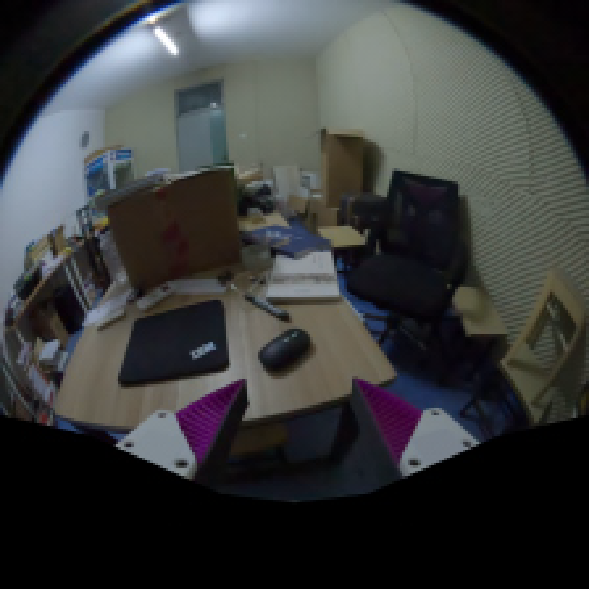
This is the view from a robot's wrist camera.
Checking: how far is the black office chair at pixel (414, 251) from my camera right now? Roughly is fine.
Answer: 48 in
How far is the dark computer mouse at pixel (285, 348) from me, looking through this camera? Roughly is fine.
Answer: 15 in
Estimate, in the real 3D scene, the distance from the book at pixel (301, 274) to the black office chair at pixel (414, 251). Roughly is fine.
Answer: 37 in
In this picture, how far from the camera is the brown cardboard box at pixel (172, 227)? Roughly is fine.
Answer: 23 in
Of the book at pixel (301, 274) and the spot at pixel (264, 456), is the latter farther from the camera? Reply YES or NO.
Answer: YES
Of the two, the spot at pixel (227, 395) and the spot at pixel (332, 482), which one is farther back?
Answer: The spot at pixel (332, 482)
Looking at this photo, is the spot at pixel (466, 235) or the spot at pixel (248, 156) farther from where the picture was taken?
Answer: The spot at pixel (248, 156)
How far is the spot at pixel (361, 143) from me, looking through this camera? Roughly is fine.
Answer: 69 in
